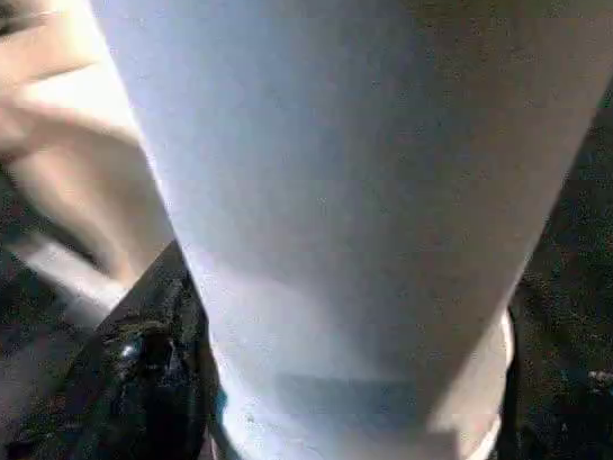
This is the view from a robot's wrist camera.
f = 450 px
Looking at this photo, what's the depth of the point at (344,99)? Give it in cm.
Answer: 3.8
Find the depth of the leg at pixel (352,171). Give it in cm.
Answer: 4.3
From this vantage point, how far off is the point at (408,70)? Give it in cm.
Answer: 3.7
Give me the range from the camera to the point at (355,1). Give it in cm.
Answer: 3.4
